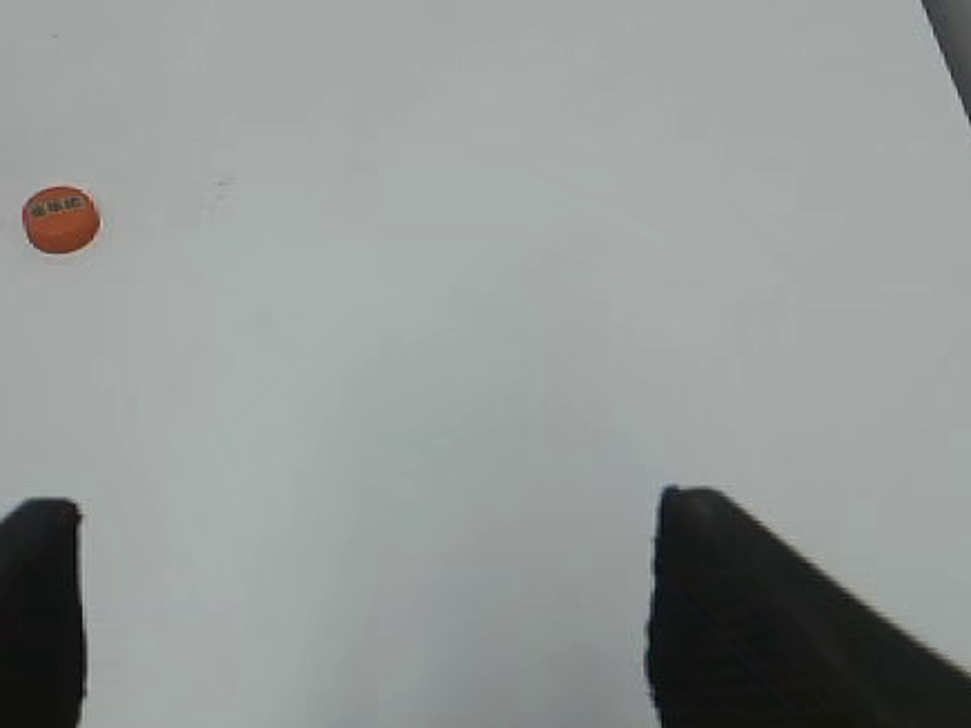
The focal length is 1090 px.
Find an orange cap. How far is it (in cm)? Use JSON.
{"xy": [59, 214], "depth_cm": 45.3}
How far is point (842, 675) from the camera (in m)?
0.082
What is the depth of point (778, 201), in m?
0.479
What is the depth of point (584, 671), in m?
0.355
